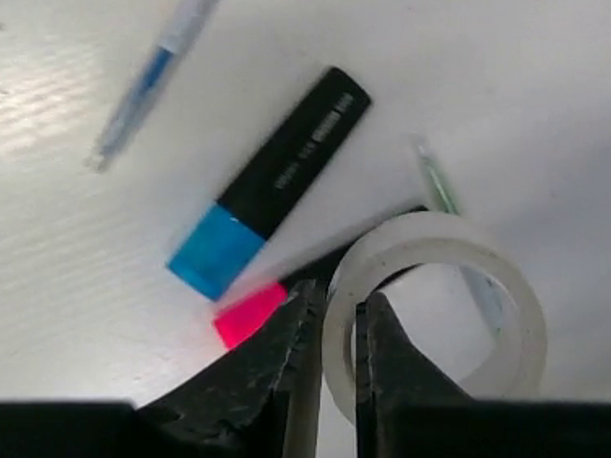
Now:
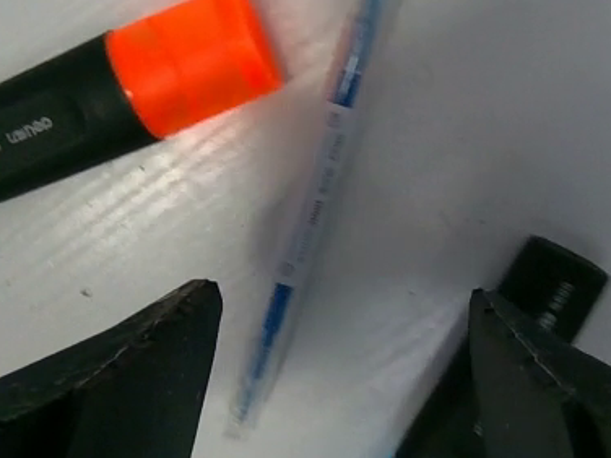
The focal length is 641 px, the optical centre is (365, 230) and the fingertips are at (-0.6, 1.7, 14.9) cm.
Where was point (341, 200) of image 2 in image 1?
[217, 6]
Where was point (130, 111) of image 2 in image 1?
out of view
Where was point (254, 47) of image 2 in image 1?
out of view
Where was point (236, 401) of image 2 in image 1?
[102, 138]
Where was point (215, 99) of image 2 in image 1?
out of view
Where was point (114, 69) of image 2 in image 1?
out of view
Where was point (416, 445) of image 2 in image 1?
[234, 193]
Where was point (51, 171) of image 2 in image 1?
out of view
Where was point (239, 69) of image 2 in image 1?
out of view
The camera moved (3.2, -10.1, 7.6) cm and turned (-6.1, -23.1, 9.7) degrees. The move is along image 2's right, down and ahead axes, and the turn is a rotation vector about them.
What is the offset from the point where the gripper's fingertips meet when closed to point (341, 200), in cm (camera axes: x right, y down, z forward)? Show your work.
In image 1: (217, 6)
Lens distortion: small
With the camera's turn undone = (217, 6) rotated by (6.1, 23.1, -9.7) degrees = (435, -61)
Shift in y = -61 - 200 = -261 px
Pixels from centre = -61 - 230 = -291 px
Depth = (focal length * move down - pixels from centre * move ahead) / shift = (641 * (-10.1) - (-291) * 7.6) / (-261) = (-6474.1 - (-2211.6)) / (-261) = -4262.5 / (-261) = 16.3 cm
Right of the camera = (x - centre x) * depth / focal length = (341 - 365) * 16.3 / 641 = -0.6 cm
Down from the camera = (y - centre y) * depth / focal length = (200 - 230) * 16.3 / 641 = -0.8 cm
From the fingertips = (right, down, depth) - fingertips = (-0.6, -0.8, 16.3) - (-0.6, 1.7, 14.9) = (0.0, -2.5, 1.4) cm
If I closed now, would that point be between the fingertips? no
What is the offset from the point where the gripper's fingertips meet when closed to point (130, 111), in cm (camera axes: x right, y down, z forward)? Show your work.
In image 1: out of view, so can't triangulate
Depth ≈ 14.5 cm
Right of the camera = (x - centre x) * depth / focal length = (130 - 365) * 14.5 / 641 = -5.3 cm
Down from the camera = (y - centre y) * depth / focal length = (111 - 230) * 14.5 / 641 = -2.7 cm
From the fingertips = (right, down, depth) - fingertips = (-5.3, -2.7, 14.5) - (-0.6, 1.7, 14.9) = (-4.7, -4.4, -0.4) cm
If I closed now, would that point be between the fingertips? no
